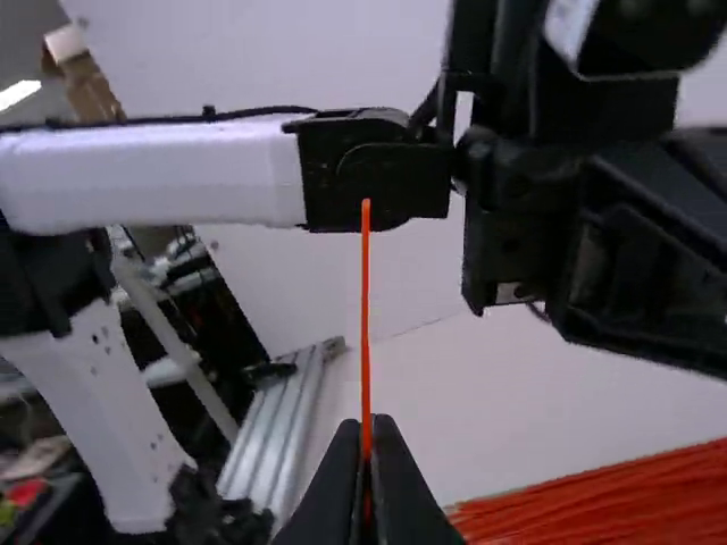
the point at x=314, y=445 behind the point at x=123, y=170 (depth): 43.2 cm
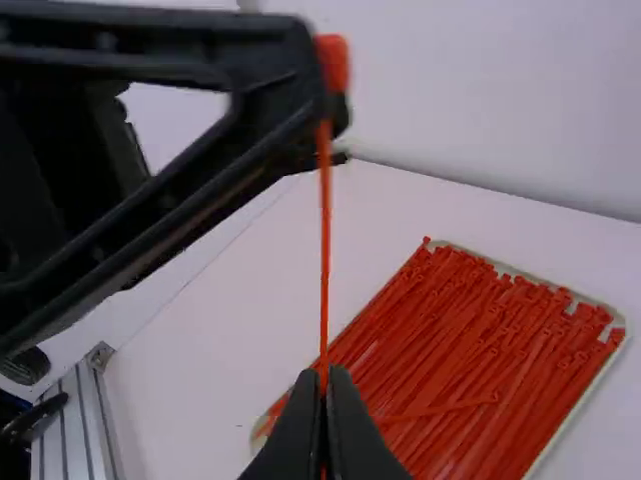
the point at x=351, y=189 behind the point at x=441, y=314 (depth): 29.5 cm
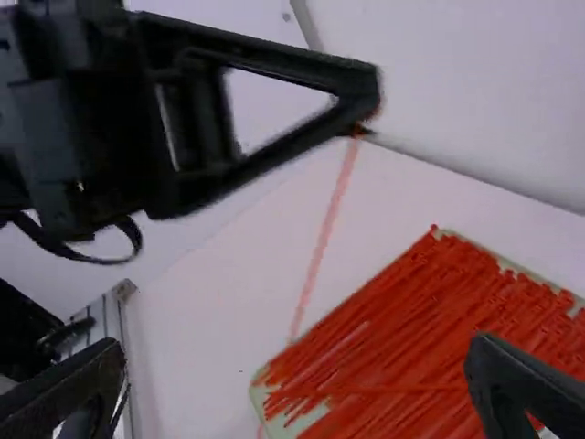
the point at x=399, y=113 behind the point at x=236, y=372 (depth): 17.8 cm
